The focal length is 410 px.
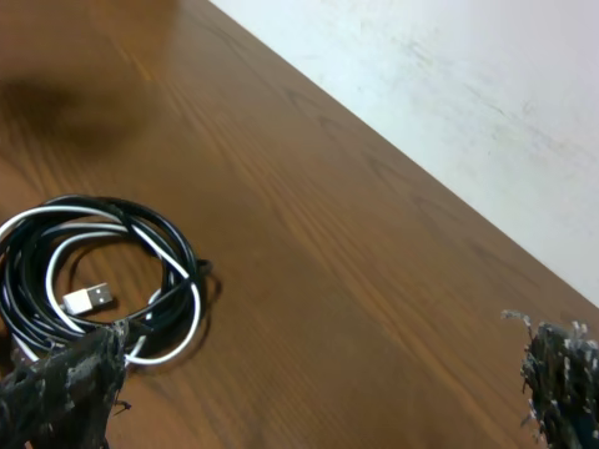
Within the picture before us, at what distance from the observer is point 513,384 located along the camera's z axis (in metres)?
0.360

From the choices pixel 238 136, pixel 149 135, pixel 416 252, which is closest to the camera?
pixel 149 135

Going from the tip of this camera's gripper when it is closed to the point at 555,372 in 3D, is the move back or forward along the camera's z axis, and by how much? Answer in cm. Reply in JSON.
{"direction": "back", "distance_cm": 1.9}

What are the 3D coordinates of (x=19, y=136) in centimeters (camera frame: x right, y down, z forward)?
(-24.3, -7.7, 35.9)

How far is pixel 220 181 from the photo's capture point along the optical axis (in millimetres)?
424

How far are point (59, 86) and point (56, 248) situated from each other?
24.8 cm

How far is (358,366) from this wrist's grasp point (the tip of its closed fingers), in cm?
23.3

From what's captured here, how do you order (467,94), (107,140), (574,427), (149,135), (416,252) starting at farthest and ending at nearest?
(467,94)
(416,252)
(149,135)
(107,140)
(574,427)

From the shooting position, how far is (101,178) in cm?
35.9

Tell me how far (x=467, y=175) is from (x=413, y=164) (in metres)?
0.089

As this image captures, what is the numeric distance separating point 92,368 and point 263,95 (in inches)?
23.45

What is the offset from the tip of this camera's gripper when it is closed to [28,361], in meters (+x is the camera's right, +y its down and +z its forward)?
(-0.153, 0.041, 0.133)

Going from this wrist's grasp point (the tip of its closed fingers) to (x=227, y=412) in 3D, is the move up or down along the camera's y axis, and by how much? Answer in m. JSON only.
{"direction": "down", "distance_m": 0.080}

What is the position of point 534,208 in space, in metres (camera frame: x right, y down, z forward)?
(0.339, -0.023, 0.566)

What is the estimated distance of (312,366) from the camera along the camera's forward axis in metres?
0.296

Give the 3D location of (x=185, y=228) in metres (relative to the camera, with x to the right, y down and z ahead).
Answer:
(-0.098, 0.004, 0.353)

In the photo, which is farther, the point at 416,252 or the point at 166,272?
the point at 416,252

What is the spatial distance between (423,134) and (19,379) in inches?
25.87

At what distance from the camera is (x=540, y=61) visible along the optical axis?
52.3 cm

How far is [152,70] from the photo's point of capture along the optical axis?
554 mm

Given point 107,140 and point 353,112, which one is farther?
point 353,112

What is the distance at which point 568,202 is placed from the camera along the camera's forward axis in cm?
53.7

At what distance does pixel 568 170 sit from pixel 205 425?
0.544m

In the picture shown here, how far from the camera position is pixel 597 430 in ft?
0.218

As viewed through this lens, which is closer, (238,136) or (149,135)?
(149,135)

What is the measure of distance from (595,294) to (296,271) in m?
0.450

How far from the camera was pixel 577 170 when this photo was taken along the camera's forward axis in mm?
521
